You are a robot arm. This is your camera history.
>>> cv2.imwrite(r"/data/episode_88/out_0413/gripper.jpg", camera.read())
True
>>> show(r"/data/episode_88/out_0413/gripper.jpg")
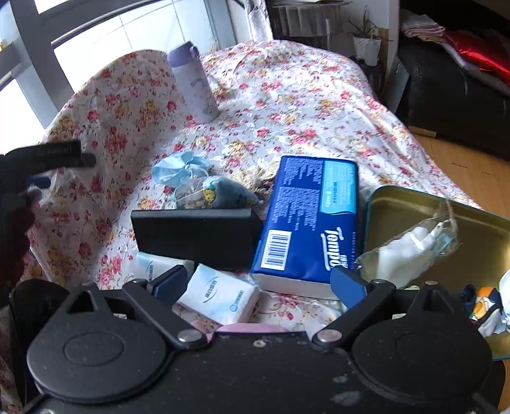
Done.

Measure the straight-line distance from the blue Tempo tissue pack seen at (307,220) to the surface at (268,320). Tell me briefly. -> About 4.5 in apart.
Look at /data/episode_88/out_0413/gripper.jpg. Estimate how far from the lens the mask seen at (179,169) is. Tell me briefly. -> That's 12.9 in.
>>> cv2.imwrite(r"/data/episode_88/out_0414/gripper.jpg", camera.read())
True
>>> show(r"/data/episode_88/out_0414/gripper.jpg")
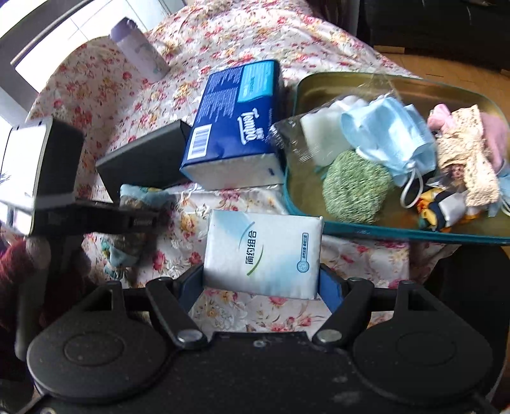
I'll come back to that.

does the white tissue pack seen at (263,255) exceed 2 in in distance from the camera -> yes
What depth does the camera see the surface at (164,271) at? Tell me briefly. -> The depth is 10.2 in.
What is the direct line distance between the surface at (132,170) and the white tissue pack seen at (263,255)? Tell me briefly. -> approx 10.1 in
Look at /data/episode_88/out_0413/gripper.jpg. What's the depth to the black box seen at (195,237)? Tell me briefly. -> 10.2 in, roughly.
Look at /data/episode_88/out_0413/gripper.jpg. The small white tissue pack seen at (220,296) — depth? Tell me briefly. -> 8.9 in.
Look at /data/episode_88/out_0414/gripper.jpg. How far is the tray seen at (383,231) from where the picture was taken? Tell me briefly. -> Looks like 6.9 in.
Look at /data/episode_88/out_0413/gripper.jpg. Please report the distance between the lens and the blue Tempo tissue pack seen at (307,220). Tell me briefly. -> Maybe 8.9 in.
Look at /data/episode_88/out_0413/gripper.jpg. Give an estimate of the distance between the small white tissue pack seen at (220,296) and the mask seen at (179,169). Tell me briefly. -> Close to 7.6 in.
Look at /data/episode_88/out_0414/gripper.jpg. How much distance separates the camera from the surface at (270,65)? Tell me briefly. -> Its depth is about 9.7 in.
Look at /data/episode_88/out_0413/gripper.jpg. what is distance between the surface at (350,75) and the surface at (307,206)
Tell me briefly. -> approx 19.3 in
